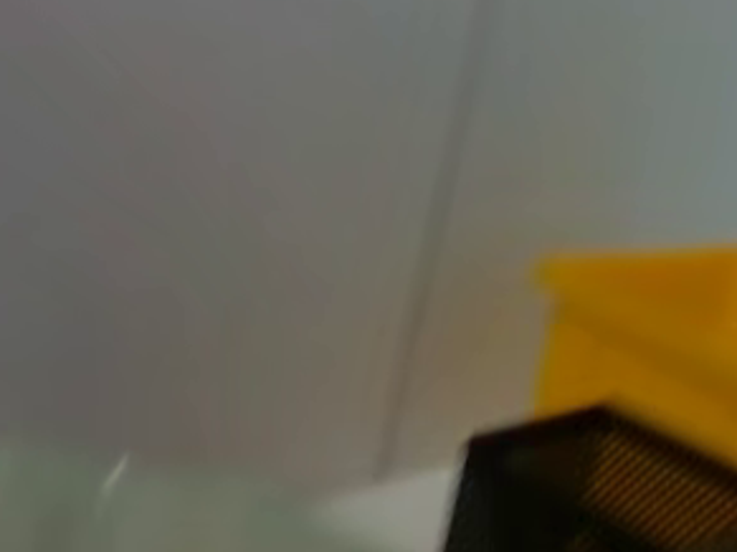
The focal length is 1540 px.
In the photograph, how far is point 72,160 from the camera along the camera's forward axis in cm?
48.5

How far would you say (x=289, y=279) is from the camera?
1.867 feet

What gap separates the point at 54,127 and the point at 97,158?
0.78 inches

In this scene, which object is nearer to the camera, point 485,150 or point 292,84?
point 292,84

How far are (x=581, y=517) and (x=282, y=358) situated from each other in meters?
0.207

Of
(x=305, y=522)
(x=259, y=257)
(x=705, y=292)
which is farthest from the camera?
(x=705, y=292)

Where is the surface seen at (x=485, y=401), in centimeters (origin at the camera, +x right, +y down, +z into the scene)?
(5.2, 5.6, 68.3)

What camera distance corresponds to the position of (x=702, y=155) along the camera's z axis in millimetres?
741

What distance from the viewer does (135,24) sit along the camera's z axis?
48.3 cm

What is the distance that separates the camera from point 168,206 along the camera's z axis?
51.8 cm

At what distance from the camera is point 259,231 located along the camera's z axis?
0.550m

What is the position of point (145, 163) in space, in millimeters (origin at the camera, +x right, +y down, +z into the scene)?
(-71, -36, 504)

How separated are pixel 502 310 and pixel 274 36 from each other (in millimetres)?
195

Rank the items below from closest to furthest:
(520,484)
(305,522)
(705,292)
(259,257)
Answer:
(520,484) < (305,522) < (259,257) < (705,292)

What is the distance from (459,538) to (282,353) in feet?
0.557

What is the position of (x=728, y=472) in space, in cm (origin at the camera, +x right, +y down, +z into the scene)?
(10.5, 5.7, 44.5)

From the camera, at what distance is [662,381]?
53.4 centimetres

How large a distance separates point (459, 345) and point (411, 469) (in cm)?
5.8

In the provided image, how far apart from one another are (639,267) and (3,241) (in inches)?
10.16

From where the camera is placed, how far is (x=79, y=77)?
47.6 cm

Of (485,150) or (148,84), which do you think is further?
(485,150)

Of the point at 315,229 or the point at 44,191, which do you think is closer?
the point at 44,191

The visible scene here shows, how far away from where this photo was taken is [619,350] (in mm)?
546
